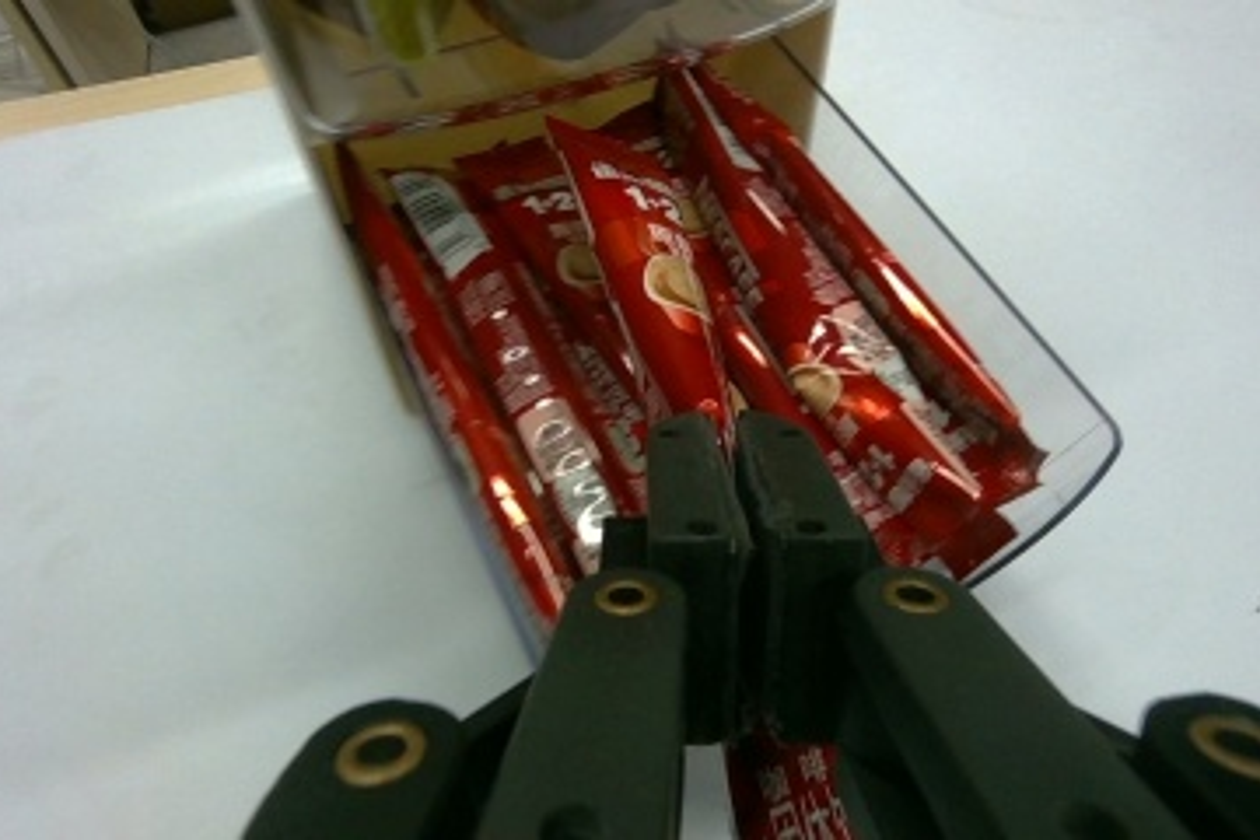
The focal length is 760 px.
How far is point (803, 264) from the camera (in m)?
0.177
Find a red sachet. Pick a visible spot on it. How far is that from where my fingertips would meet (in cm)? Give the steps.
Where the fingertips would meet: at (726, 471), depth ~ 11.4 cm
Red sachet: at (453, 386), depth ~ 14.9 cm
Forward = object depth - fingertip depth = 14.9 - 11.4 = 3.5 cm
Right of the fingertips ~ -5.0 cm
Down from the fingertips ~ -1.4 cm
Distance = sqrt(forward**2 + right**2 + down**2) = sqrt(3.5**2 + (-5.0)**2 + (-1.4)**2) = 6.3 cm
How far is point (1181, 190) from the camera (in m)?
0.300
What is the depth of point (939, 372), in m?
0.162
